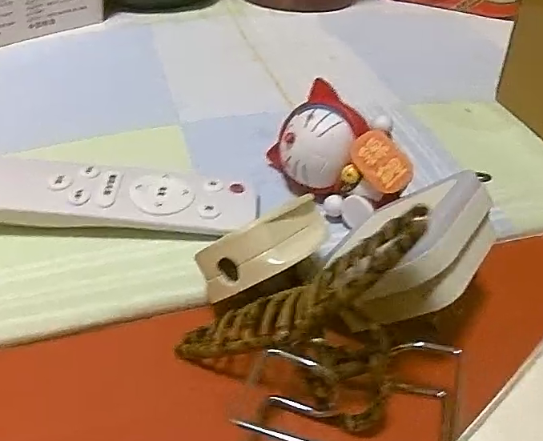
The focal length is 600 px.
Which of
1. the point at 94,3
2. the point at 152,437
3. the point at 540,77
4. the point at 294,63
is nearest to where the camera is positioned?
the point at 152,437

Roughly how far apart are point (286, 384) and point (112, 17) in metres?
0.396

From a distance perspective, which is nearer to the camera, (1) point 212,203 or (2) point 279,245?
(2) point 279,245

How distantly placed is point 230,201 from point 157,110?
114 mm

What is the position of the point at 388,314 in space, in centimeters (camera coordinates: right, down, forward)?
(4.0, 3.2, 20.1)

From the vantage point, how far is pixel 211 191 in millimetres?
281

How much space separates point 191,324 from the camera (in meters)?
0.232

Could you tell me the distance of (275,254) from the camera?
0.211 m

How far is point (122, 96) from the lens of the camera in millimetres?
374

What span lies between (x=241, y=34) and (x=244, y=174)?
19.9 centimetres

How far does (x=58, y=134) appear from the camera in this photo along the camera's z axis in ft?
1.105

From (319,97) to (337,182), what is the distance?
4.6 centimetres

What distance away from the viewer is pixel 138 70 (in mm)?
406

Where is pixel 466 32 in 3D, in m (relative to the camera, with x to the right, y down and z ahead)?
(0.174, -0.180, 0.517)

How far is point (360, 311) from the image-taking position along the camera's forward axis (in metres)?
0.198

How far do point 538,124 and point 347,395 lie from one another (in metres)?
0.257

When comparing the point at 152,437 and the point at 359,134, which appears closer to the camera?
the point at 152,437

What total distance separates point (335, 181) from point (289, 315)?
0.336 ft

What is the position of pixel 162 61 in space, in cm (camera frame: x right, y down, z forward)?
(-8.0, -11.6, 42.0)

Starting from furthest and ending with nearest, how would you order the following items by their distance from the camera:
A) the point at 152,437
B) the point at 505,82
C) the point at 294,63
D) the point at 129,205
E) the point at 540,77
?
1. the point at 294,63
2. the point at 505,82
3. the point at 540,77
4. the point at 129,205
5. the point at 152,437

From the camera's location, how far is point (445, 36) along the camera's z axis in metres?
0.503

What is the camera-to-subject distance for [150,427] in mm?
193

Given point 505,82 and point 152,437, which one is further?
point 505,82
